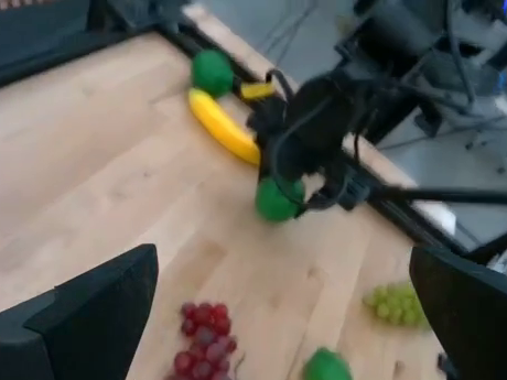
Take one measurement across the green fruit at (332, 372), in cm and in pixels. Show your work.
True span: about 5.1 cm
Endpoints: (303, 372), (349, 372)
Span in the image = 349 - 303 = 46 px
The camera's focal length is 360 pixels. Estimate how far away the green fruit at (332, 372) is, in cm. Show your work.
Depth = focal length * true span / span in the image = 360 * 5.1 / 46 = 39.9 cm
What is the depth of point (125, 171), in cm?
45.5
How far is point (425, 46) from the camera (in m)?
0.340
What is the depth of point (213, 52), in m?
0.588
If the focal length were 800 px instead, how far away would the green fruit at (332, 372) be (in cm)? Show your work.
Depth = focal length * true span / span in the image = 800 * 5.1 / 46 = 88.7 cm
